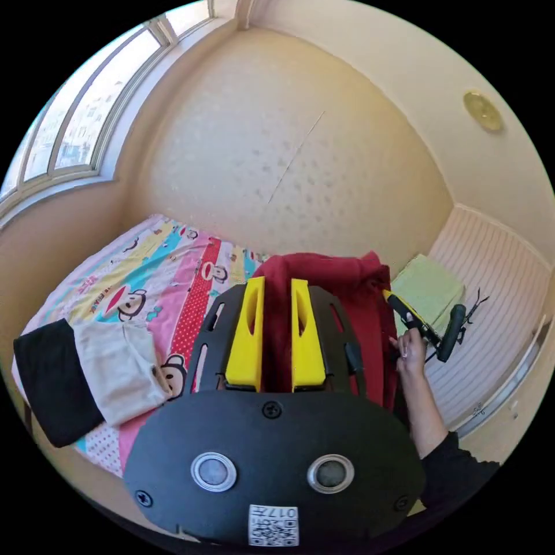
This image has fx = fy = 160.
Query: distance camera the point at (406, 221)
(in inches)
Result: Maybe 64.1in.
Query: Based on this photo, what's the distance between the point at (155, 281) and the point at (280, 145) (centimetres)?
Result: Around 132.4cm, point to point.
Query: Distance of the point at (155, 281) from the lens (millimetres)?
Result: Approximately 688mm.
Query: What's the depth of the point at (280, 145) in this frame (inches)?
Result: Close to 41.2in.
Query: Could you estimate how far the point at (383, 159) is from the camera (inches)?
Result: I'd estimate 45.1in.
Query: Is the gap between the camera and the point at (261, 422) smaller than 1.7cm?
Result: no
